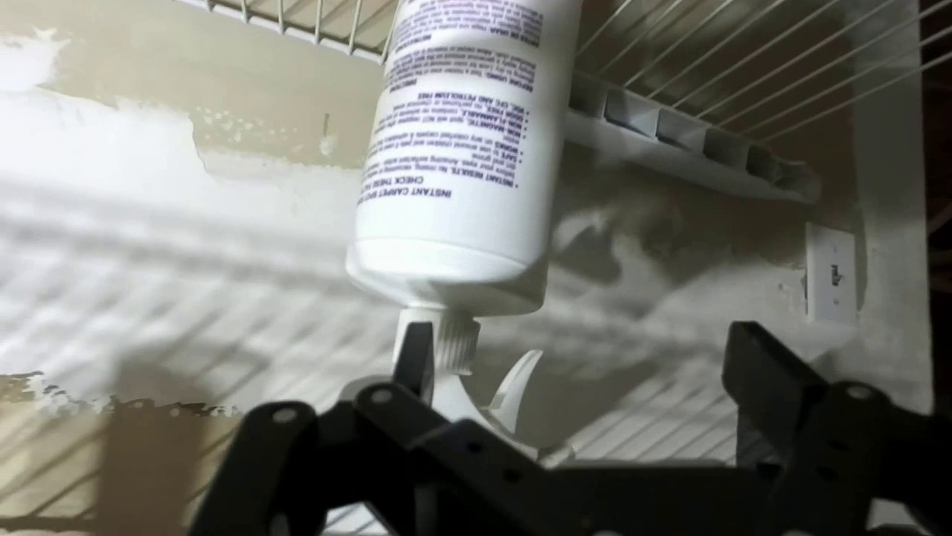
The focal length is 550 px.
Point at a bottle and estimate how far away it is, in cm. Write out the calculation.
Location: (461, 150)
Edge pixels: (364, 167), (553, 192)
Apparent span = √((553 − 364)² + (192 − 167)²) = 191 px
True span ≈ 7.2 cm
Distance from the camera = focal length × true span ÷ apparent span = 550 × 7.2 ÷ 191 = 20.7 cm
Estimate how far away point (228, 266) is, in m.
0.407
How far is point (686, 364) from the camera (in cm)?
51.3
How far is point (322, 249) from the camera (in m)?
0.432
